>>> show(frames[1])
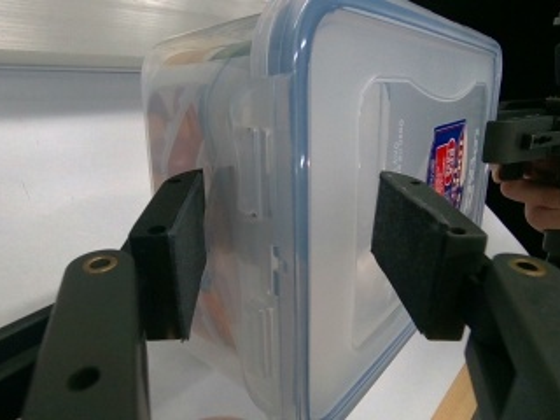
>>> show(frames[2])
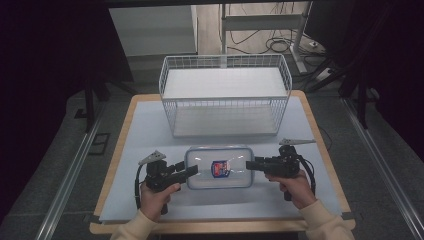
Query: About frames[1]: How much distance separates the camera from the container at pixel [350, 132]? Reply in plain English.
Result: 5 inches, roughly.
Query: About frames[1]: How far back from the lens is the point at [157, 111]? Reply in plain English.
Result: About 6 inches from the camera.
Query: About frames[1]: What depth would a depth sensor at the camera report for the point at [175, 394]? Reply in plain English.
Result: The depth is 6 inches.
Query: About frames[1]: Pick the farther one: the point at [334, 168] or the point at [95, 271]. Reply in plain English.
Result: I'd go with the point at [334, 168].
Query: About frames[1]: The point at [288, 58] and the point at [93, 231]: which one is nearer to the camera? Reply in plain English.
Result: The point at [288, 58] is closer.
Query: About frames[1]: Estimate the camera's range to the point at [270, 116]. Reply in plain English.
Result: 4 inches from the camera.
